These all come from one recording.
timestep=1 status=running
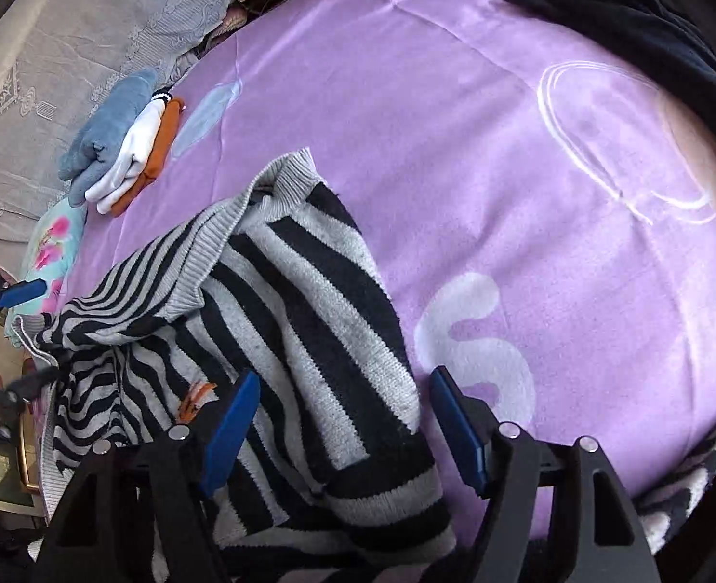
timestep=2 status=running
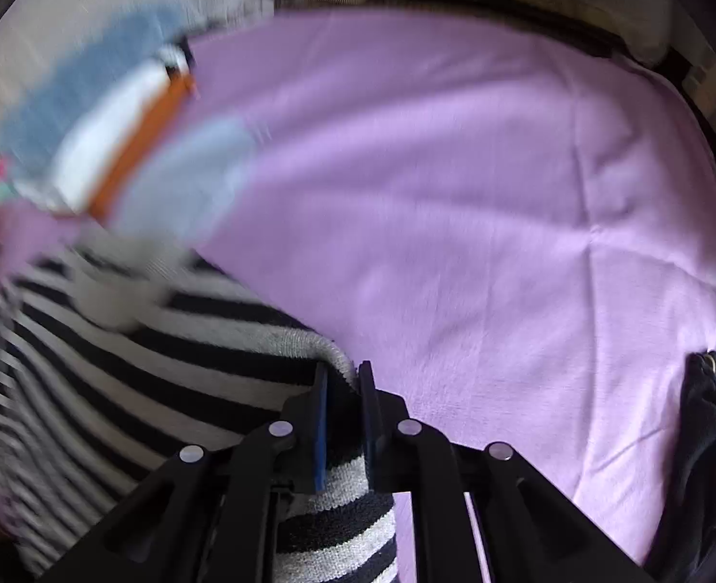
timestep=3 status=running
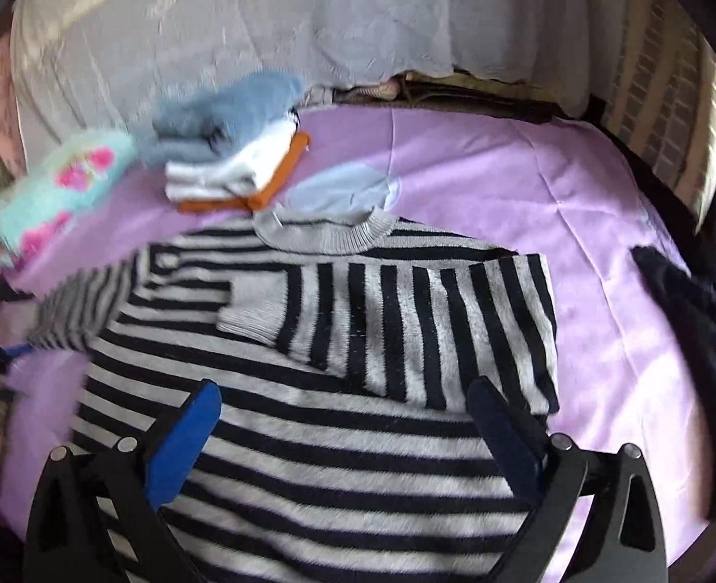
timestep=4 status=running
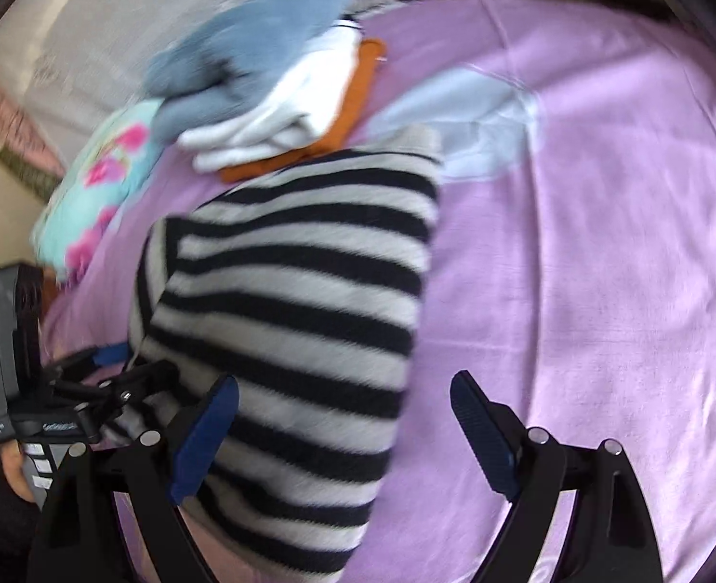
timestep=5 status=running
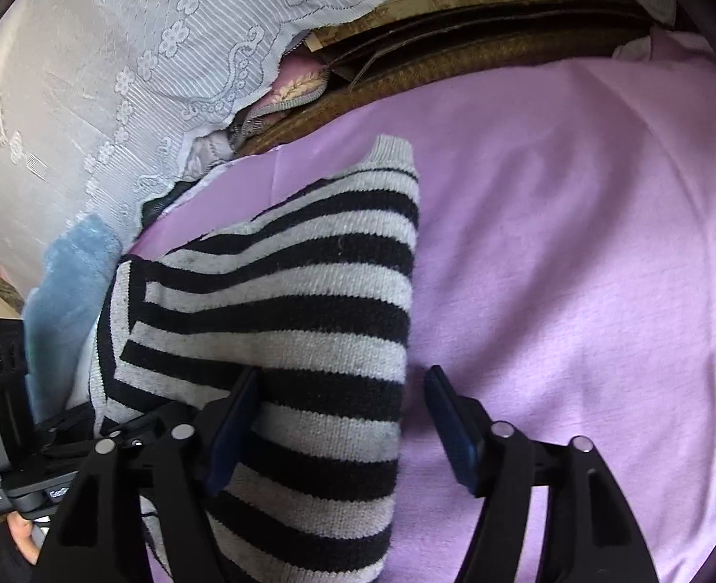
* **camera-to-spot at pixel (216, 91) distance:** 273 mm
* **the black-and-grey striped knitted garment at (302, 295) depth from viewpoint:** 119 mm
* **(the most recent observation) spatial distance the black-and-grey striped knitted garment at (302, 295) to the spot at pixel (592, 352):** 119 mm
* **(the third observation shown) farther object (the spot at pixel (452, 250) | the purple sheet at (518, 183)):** the purple sheet at (518, 183)
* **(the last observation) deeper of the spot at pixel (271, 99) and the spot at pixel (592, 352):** the spot at pixel (271, 99)
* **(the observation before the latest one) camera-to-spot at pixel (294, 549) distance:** 96 mm
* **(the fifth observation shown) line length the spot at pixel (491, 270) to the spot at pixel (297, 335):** 85 mm
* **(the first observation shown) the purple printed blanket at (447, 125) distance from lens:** 145 mm
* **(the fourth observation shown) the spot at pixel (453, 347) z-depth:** 150 mm
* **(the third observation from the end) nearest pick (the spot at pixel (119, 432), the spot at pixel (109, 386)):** the spot at pixel (119, 432)
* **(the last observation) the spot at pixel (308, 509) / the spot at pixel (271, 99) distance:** 398 mm
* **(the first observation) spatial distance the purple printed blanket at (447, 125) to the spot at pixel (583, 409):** 156 mm
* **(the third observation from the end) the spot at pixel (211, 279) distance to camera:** 269 mm
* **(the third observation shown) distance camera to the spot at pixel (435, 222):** 320 mm
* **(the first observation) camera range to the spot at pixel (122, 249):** 319 mm
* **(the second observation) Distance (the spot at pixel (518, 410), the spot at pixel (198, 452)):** 141 mm
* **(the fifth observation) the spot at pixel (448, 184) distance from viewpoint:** 146 mm
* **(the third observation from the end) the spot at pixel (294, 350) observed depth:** 211 mm
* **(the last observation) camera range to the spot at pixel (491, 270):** 118 mm
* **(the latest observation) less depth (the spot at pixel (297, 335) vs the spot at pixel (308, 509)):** the spot at pixel (308, 509)
